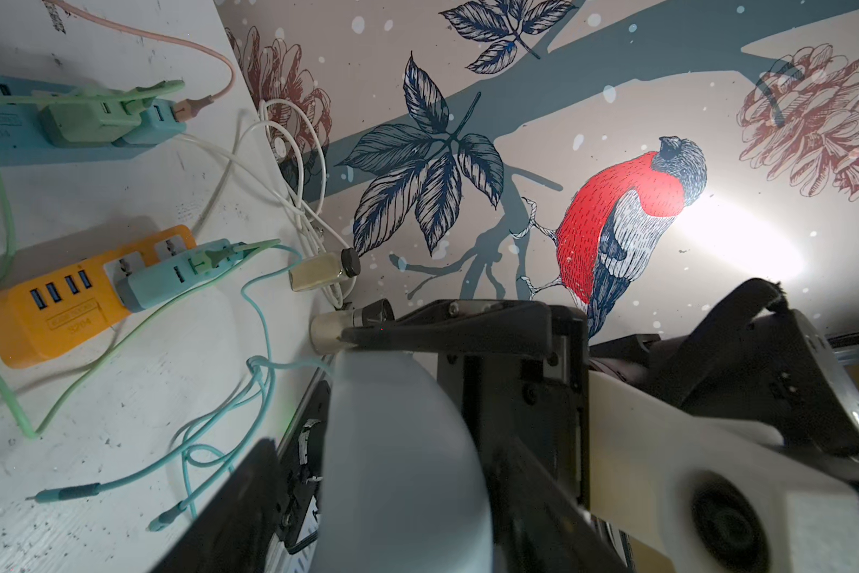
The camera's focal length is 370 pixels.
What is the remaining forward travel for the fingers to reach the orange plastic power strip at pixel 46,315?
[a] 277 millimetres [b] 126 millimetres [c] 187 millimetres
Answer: [b]
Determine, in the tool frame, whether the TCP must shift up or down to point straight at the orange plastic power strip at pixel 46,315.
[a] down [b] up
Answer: [a]
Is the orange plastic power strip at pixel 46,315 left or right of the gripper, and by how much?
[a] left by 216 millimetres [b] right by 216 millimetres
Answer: [a]
